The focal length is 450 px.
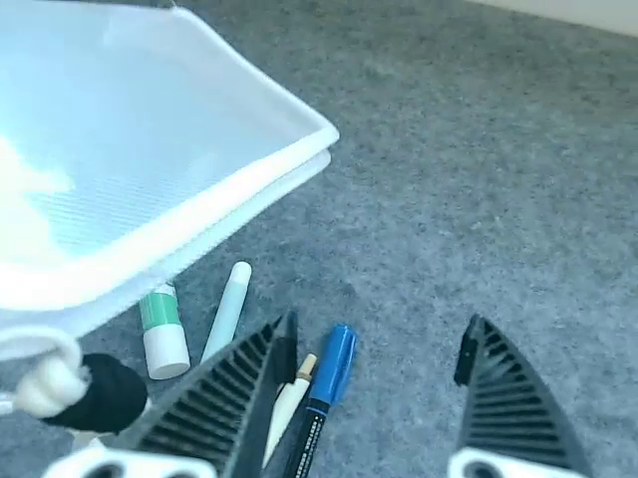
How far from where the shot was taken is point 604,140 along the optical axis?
12.72 inches

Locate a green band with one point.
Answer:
(161, 323)

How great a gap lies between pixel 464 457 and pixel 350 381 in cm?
16.0

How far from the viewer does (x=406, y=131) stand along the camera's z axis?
1.080ft

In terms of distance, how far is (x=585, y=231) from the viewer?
28.0 centimetres

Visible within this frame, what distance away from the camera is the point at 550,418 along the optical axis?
0.283ft

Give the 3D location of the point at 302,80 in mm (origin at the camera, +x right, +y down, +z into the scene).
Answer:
(-23, -128, 362)

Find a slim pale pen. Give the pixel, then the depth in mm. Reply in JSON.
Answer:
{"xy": [227, 312], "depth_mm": 242}

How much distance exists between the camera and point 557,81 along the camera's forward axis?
14.15 inches

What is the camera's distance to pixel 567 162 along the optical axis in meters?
0.311

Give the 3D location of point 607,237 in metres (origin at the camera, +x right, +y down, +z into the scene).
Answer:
(0.170, -0.001, 0.278)

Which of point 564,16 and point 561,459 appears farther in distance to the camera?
point 564,16

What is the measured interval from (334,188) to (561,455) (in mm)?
235

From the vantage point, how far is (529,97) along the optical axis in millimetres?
349

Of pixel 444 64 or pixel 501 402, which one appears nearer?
pixel 501 402

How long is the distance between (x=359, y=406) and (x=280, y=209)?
13.1cm

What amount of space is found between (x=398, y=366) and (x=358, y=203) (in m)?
0.109

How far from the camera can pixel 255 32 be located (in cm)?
39.8

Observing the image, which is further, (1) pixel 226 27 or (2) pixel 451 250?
(1) pixel 226 27
